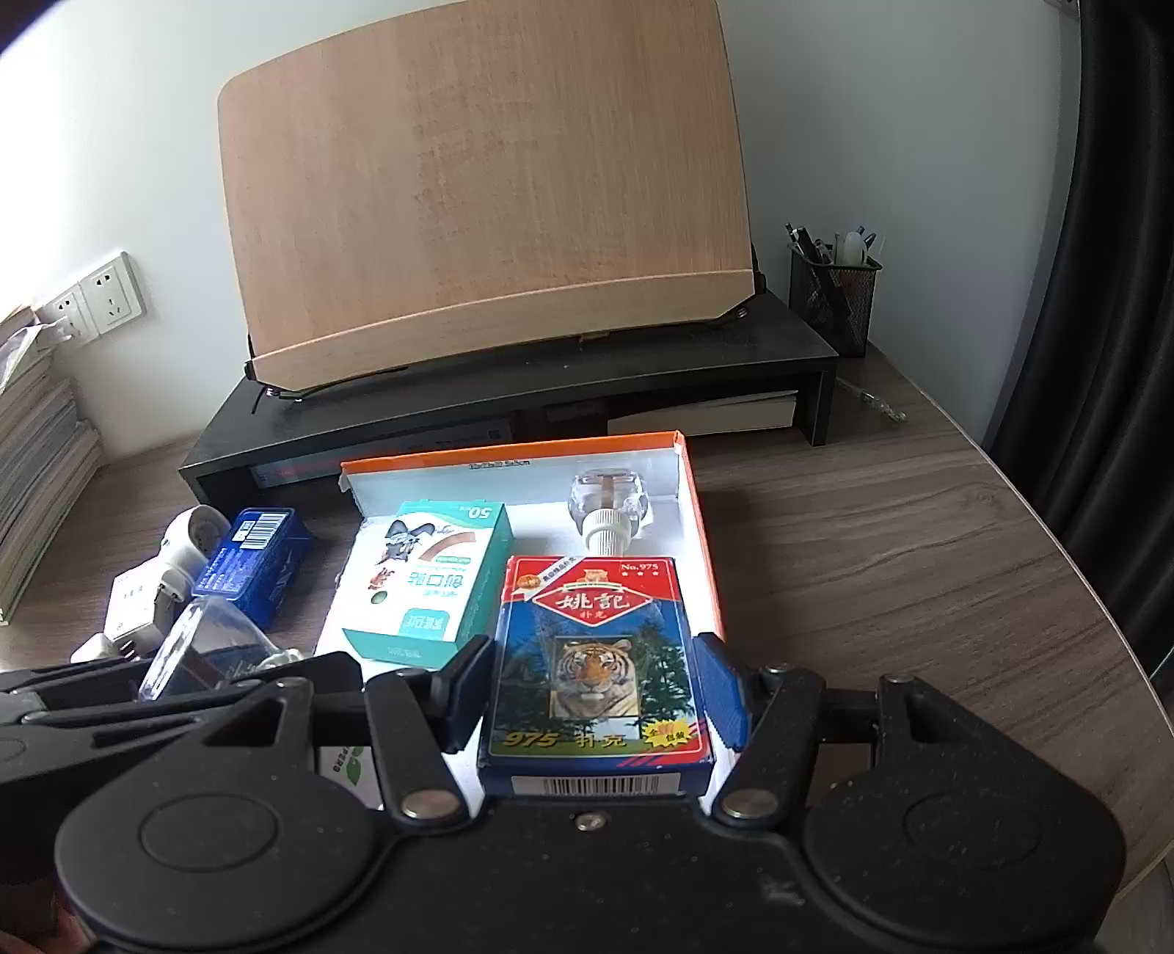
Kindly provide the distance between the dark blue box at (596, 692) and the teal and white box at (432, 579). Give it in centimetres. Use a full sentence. Going straight from the dark blue box at (596, 692) to the teal and white box at (432, 579) covers 18.2 centimetres.
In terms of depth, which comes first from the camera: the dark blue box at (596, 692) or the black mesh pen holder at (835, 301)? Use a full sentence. Looking at the dark blue box at (596, 692) and the black mesh pen holder at (835, 301), what sits nearer the lens is the dark blue box.
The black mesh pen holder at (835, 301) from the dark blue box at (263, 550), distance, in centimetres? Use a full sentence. From the black mesh pen holder at (835, 301) to the dark blue box at (263, 550) it is 52.6 centimetres.
